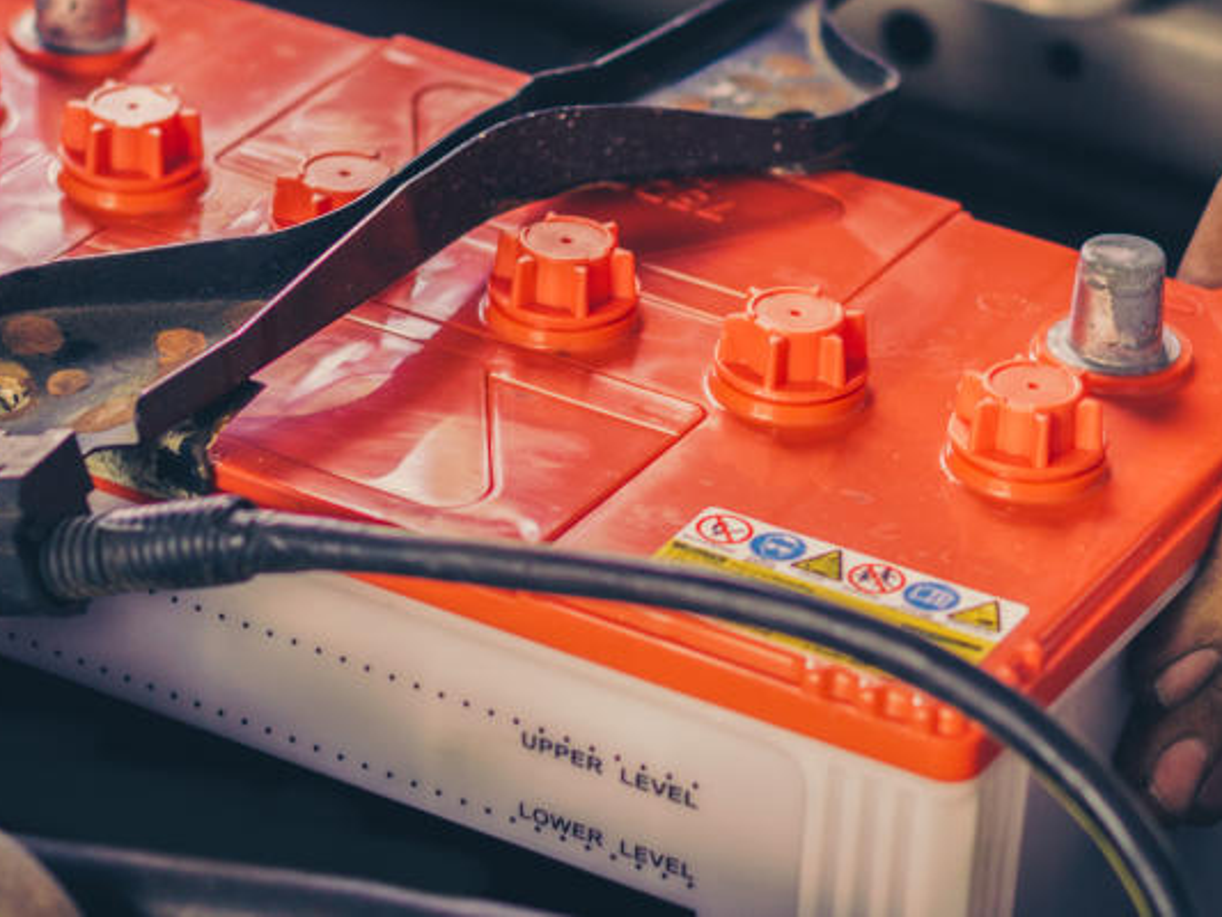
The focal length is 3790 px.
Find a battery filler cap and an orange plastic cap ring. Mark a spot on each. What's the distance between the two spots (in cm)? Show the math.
Battery filler cap: at (562, 285), depth ≈ 66.7 cm
Orange plastic cap ring: at (792, 358), depth ≈ 64.9 cm
Offset across the image ≈ 4.1 cm
Depth offset = 66.7 - 64.9 = 1.8 cm
Straight-line distance = √(offset across the image² + depth offset²) = √(4.1² + 1.8²) = 4.5 cm
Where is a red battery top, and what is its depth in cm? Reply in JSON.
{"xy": [491, 345], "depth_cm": 66.9}
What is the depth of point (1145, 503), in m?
0.636
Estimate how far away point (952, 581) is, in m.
0.614
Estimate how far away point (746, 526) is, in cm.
62.4
